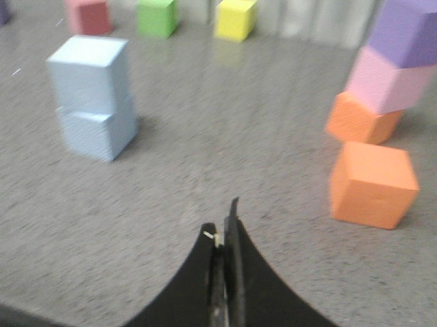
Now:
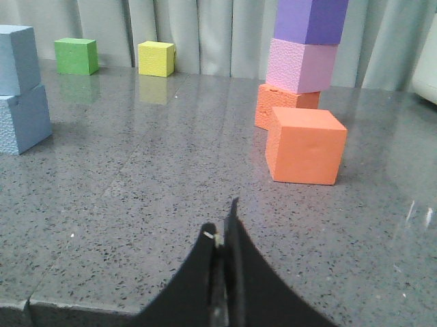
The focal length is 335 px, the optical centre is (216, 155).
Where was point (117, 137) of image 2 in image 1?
[191, 141]
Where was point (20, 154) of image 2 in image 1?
[112, 161]
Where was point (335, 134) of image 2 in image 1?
[402, 192]
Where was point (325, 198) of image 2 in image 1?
[380, 248]
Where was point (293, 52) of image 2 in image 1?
[382, 73]
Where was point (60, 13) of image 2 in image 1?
out of view
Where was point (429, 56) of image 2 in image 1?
out of view
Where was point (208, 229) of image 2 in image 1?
on the gripper
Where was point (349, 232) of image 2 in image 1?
[393, 295]
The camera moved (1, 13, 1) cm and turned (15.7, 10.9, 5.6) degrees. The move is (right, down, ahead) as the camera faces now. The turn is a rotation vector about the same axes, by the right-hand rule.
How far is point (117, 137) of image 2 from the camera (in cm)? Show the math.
Same point in image 1: (191, 141)
Lens distortion: small
Corrected for the turn = (191, 141) rotated by (-15.7, -10.9, -5.6) degrees = (127, 241)
Parallax in y = 241 - 137 = 104 px
Pixels from centre = 241 - 155 = 86 px
Depth = (focal length * move down - pixels from centre * move ahead) / parallax = (335 * 13 - 86 * 1) / 104 = (4355 - 86) / 104 = 4269 / 104 = 41.0 cm
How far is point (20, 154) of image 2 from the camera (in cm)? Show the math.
Same point in image 1: (112, 161)
Lens distortion: small
Corrected for the turn = (112, 161) rotated by (-15.7, -10.9, -5.6) degrees = (35, 276)
Parallax in y = 276 - 154 = 122 px
Pixels from centre = 276 - 155 = 121 px
Depth = (focal length * move down - pixels from centre * move ahead) / parallax = (335 * 13 - 121 * 1) / 122 = (4355 - 121) / 122 = 4234 / 122 = 34.7 cm
